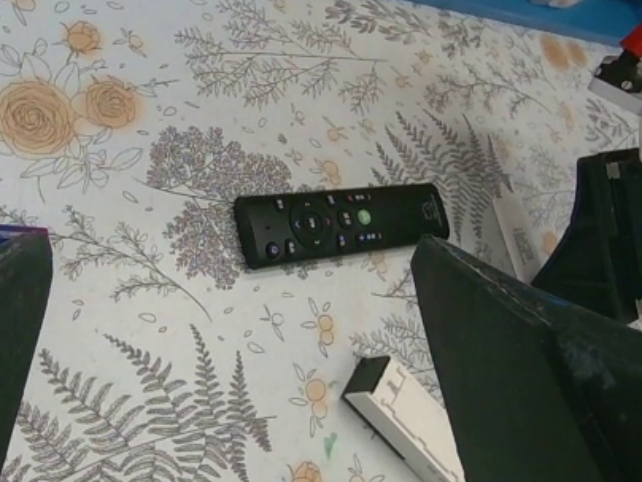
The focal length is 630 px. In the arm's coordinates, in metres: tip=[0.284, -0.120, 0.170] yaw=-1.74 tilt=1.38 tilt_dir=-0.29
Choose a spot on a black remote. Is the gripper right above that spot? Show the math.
Black remote: pixel (312, 225)
Where the gripper would land: (51, 353)
Error right in the picture ≈ 0.126 m
Error up in the picture ≈ 0.079 m
Picture right, in the arm's axes = (cos(yaw), sin(yaw)) = (cos(-1.74), sin(-1.74)) = (-0.168, -0.986)
Picture up, in the arm's axes = (-sin(yaw), cos(yaw)) = (0.986, -0.168)
Move = error right · picture right + error up · picture up = 0.126 · (-0.168, -0.986) + 0.079 · (0.986, -0.168) = (0.057, -0.138) m
New position = tip + move = (0.284, -0.120) + (0.057, -0.138) = (0.341, -0.258) m
Distance to move = √(0.057² + (-0.138)²) = 0.149 m
Lined up (within 0.02 m)? 0.149 ≥ 0.02, so no
